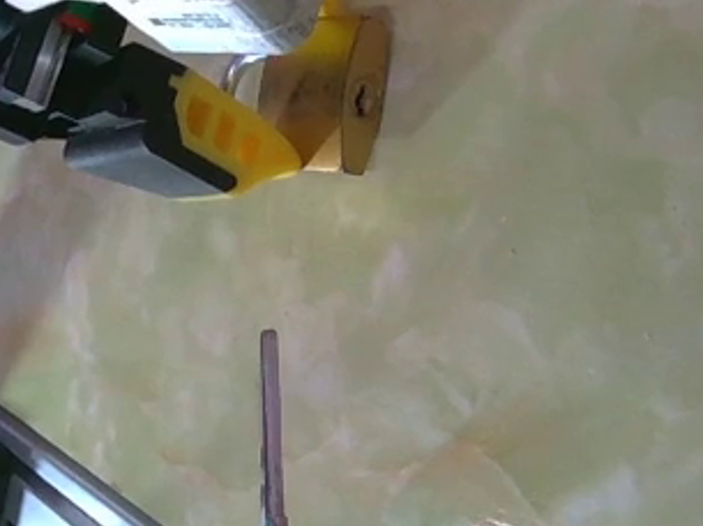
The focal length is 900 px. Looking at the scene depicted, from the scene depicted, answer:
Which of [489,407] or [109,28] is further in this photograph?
[489,407]

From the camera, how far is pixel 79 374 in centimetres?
38.2

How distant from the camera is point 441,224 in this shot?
258 millimetres

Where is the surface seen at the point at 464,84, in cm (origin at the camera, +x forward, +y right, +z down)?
(25.7, 3.2, -5.1)

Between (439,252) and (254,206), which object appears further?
(254,206)

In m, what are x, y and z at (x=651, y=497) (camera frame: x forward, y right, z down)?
(0.210, 0.067, 0.052)

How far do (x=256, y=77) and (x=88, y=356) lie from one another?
16.1 cm

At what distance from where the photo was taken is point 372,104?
0.273 m

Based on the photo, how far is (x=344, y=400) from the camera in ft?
0.905

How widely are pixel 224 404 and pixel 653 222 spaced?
0.531 feet

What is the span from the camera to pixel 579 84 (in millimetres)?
233

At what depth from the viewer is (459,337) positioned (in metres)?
0.250

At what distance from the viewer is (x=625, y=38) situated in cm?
22.6

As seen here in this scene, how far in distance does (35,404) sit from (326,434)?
187 mm

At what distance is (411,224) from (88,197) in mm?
187

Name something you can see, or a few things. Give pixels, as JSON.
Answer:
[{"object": "thin silver key", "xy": [270, 437]}]

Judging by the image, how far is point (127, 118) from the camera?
0.224m

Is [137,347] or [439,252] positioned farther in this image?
[137,347]
